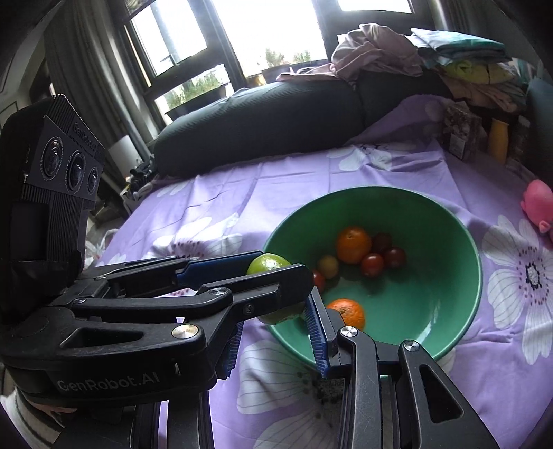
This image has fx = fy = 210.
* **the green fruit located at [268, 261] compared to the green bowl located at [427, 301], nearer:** green fruit
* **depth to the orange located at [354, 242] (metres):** 0.224
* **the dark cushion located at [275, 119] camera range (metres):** 0.518
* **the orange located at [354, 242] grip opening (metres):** 0.038
